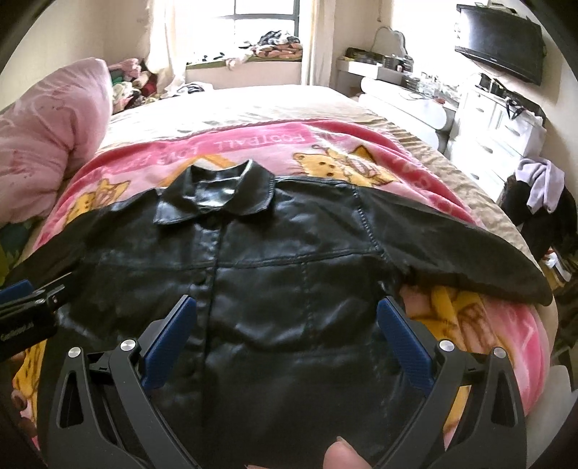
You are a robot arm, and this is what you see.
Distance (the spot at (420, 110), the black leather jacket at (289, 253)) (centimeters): 156.9
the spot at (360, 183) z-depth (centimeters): 38.7
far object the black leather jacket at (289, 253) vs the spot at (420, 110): spot at (420, 110)
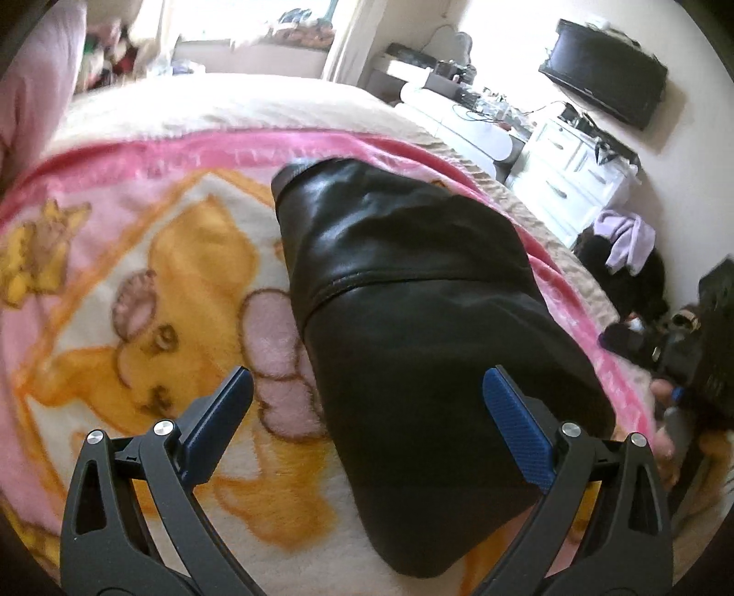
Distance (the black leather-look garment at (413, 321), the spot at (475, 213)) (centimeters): 13.3
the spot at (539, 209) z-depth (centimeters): 116.3
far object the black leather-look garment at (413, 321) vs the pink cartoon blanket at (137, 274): pink cartoon blanket
